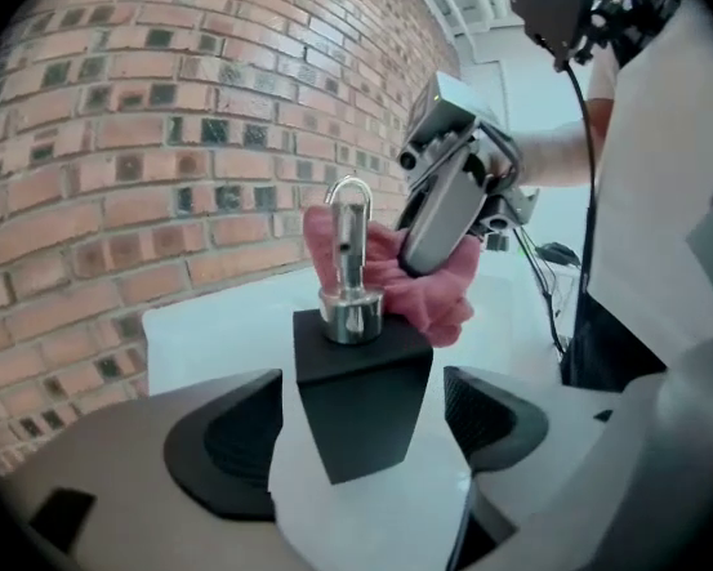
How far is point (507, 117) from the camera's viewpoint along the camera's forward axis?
3.357ft

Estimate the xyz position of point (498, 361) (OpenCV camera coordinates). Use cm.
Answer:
(20.1, 11.3, 23.2)

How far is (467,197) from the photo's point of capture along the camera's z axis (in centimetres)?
10.8

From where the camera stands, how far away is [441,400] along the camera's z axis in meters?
0.190

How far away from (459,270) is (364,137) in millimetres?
601

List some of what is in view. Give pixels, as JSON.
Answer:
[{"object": "soap dispenser", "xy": [355, 391]}]

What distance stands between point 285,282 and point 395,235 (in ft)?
1.200

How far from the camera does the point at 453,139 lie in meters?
0.120

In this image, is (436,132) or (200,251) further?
(200,251)

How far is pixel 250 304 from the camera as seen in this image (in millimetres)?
367

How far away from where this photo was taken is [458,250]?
11.8cm

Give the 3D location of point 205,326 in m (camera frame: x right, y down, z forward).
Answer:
(-0.270, 0.077, 0.301)

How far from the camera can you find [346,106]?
425 mm

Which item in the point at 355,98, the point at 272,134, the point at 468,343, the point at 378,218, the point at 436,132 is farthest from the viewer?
the point at 378,218

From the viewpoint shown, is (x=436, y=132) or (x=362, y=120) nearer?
(x=436, y=132)

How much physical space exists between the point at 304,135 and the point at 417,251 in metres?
0.452

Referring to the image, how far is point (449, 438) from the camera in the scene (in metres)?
0.146

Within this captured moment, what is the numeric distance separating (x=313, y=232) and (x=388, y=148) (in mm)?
701
